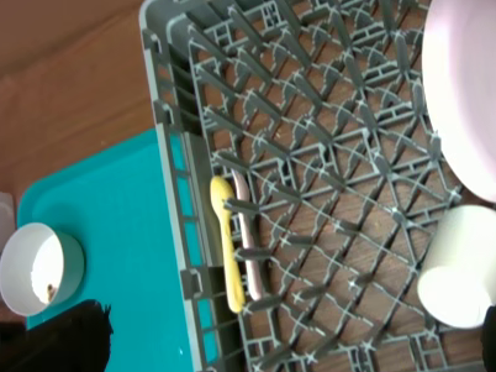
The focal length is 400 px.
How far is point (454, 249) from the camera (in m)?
0.32
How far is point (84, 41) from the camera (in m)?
0.65
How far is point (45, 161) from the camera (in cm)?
62.7
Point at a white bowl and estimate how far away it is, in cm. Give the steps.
Position in the image: (45, 250)
Edges: (1, 256), (75, 288)
Apparent size = √((75 - 1)² + (288 - 256)²) = 81 px
Physical size ≈ 11.4 cm
Distance = focal length × physical size / apparent size = 400 × 11.4 / 81 = 56.3 cm
